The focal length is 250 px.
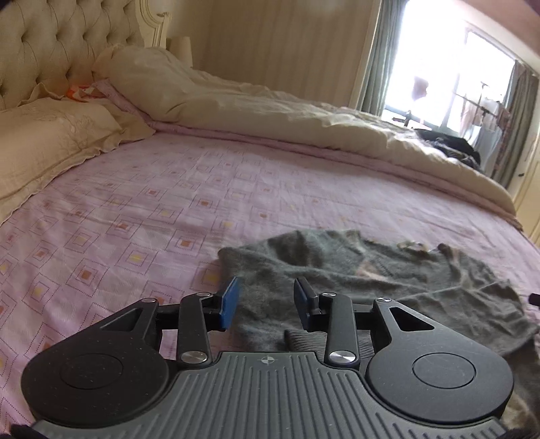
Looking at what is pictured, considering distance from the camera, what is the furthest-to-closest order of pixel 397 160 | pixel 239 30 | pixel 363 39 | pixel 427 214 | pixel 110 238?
pixel 239 30 > pixel 363 39 > pixel 397 160 > pixel 427 214 > pixel 110 238

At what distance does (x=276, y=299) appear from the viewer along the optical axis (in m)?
0.194

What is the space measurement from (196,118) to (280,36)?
1.713m

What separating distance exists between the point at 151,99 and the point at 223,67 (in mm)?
1751

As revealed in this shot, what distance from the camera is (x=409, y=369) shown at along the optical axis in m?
0.051

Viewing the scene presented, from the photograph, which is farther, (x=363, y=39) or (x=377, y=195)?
(x=363, y=39)

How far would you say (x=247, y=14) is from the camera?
1609mm

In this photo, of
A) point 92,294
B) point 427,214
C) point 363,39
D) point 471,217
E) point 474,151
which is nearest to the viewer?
point 92,294

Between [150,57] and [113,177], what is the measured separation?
50.2 cm

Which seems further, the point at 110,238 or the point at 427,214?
the point at 427,214

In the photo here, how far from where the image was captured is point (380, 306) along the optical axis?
8.7cm

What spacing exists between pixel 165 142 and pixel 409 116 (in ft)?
6.994

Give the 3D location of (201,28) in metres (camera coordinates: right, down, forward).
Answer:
(-0.566, -1.703, 1.629)

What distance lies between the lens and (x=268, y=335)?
161 mm

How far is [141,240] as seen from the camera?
240mm

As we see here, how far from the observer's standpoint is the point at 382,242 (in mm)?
324

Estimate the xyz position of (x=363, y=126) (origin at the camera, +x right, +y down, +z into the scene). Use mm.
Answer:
(268, -274, 623)

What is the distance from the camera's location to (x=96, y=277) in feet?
0.612

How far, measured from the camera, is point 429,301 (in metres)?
0.217

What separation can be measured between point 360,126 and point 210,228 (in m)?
0.542

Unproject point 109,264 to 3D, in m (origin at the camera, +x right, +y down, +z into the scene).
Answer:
(-0.150, 0.037, 0.203)

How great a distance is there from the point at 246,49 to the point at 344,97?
94.3 cm
